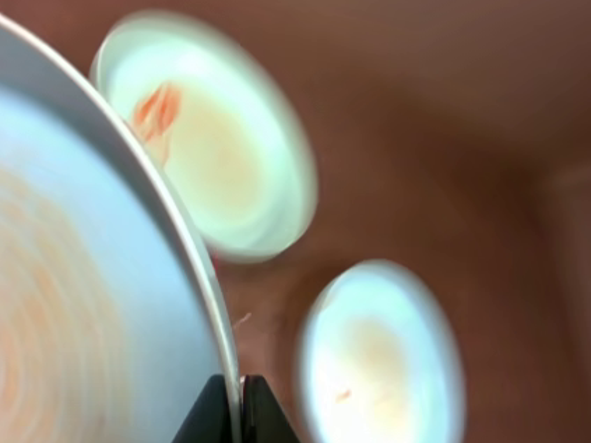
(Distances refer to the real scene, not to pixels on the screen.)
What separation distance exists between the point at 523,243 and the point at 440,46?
0.340 meters

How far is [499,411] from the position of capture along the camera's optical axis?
0.521m

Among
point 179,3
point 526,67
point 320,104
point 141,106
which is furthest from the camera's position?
point 526,67

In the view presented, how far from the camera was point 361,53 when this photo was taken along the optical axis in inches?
21.63

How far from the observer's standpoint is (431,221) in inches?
21.87

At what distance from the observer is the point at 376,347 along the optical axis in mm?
403

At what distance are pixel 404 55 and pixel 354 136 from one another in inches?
5.31

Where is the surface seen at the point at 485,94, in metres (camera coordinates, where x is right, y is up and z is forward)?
(0.245, 0.166, 0.630)

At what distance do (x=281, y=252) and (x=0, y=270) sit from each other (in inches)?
10.63

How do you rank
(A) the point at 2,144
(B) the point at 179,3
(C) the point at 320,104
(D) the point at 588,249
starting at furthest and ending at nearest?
(D) the point at 588,249
(C) the point at 320,104
(B) the point at 179,3
(A) the point at 2,144

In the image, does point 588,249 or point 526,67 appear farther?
point 588,249

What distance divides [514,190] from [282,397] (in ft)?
1.934

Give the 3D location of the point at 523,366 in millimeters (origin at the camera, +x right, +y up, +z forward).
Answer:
(278, -180, 595)

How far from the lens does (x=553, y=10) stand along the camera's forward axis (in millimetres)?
512

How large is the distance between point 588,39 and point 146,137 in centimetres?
51.7

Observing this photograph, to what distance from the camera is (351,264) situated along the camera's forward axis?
42.5cm

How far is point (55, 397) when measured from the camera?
0.344ft

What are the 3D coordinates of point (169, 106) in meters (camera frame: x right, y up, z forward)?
(-0.095, 0.086, 0.333)

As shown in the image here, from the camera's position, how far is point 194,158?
334mm

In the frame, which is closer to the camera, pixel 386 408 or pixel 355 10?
pixel 386 408

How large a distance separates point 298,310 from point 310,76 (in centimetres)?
25.4

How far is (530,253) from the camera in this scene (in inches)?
28.66

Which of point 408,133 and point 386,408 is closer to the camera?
point 386,408
